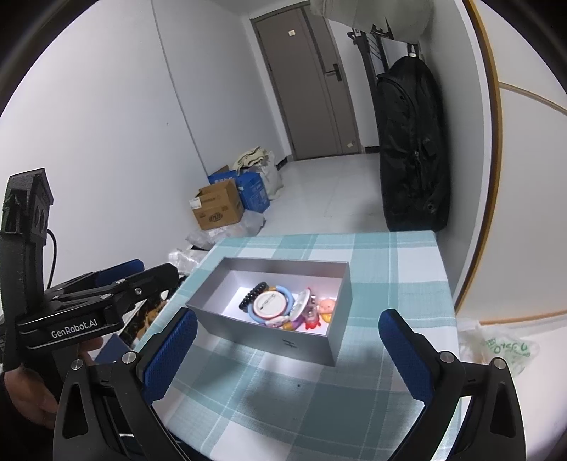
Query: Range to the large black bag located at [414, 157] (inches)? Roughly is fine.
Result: It's roughly 14 inches from the lens.
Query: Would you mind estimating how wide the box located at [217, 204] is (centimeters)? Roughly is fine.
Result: Just about 29 centimeters.
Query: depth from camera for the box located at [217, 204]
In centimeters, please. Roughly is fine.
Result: The camera is 118 centimeters from the box located at [217, 204].
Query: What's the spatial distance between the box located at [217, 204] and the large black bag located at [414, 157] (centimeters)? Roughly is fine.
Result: Roughly 105 centimeters.
